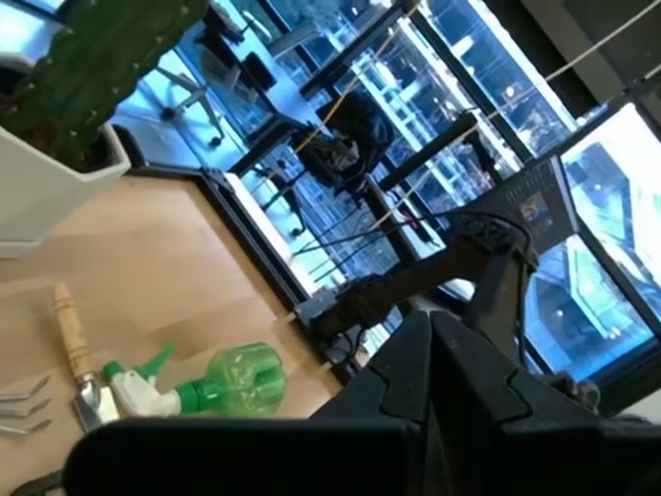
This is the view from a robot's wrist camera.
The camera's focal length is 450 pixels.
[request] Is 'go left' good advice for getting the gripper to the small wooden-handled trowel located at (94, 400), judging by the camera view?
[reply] yes
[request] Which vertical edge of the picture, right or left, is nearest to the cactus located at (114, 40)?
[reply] left
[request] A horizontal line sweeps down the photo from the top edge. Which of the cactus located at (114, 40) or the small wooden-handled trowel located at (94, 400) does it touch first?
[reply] the cactus
